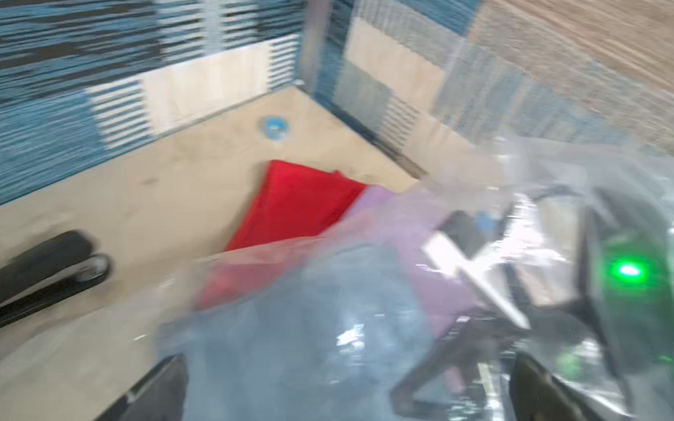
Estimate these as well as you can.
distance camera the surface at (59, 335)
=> Approximately 37.5 centimetres
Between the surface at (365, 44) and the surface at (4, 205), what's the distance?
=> Approximately 60.8 centimetres
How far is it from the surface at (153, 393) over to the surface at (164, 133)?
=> Approximately 58.1 centimetres
